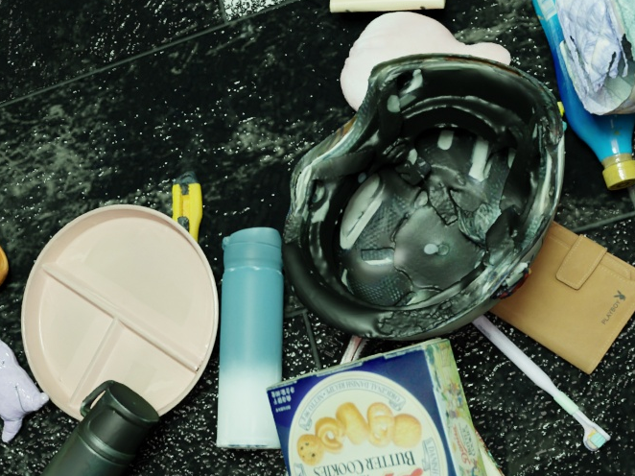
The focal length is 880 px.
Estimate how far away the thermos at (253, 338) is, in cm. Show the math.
Opposite edges: (255, 227), (248, 448)
Real size across the view ~ 21.9 cm
Apparent size = sqrt((255 - 248)**2 + (448 - 227)**2) = 221 px
Distance = focal length * real size / apparent size = 880 * 21.9 / 221 = 87.2 cm
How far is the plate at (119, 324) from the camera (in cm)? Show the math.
Opposite edges: (159, 212), (159, 414)
Real size across the view ~ 20.9 cm
Apparent size = 414 - 212 = 202 px
Distance = focal length * real size / apparent size = 880 * 20.9 / 202 = 91.0 cm
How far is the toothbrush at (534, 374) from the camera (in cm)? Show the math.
Opposite edges: (473, 320), (602, 445)
Real size across the view ~ 17.0 cm
Apparent size = sqrt((602 - 473)**2 + (445 - 320)**2) = 180 px
Distance = focal length * real size / apparent size = 880 * 17.0 / 180 = 83.1 cm
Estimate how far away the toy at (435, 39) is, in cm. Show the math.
Opposite edges: (344, 98), (507, 50)
Real size across the view ~ 17.0 cm
Apparent size = sqrt((507 - 344)**2 + (98 - 50)**2) = 170 px
Distance = focal length * real size / apparent size = 880 * 17.0 / 170 = 88.0 cm
